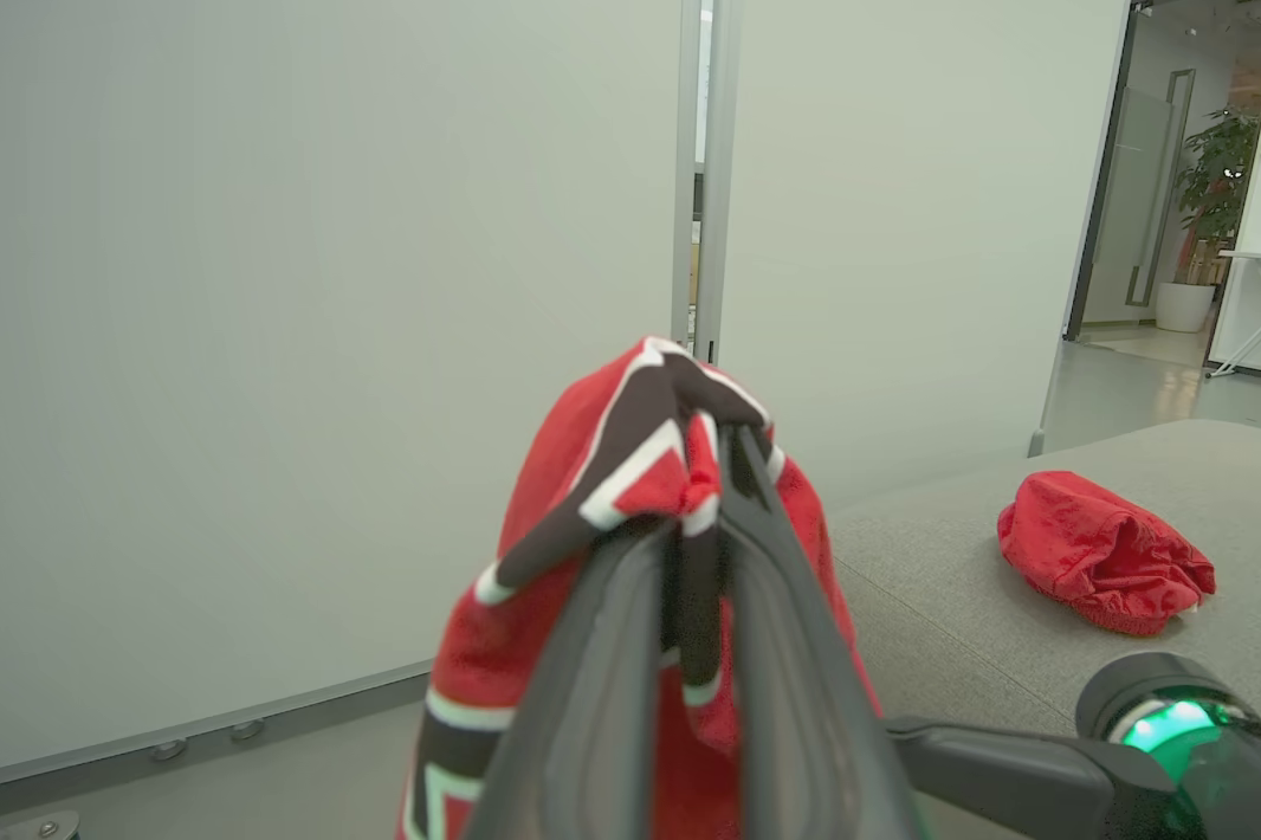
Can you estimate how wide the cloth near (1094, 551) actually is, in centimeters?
About 9.4 cm across.
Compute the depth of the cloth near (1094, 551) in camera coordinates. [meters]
Looks like 0.458 m.
